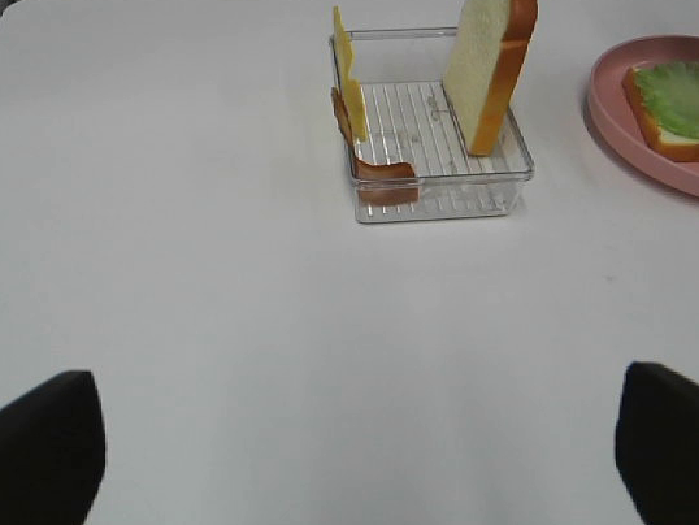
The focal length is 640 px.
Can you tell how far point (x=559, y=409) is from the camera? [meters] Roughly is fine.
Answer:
That's 0.39 m.
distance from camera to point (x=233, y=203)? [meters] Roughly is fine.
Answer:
The depth is 0.49 m.
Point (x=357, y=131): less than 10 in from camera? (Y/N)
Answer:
N
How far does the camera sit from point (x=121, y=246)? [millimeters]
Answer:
Around 459 mm.
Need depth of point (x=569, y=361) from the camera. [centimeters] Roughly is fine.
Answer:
That's 41 cm.
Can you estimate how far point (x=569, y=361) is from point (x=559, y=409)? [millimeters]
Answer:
It's about 36 mm.
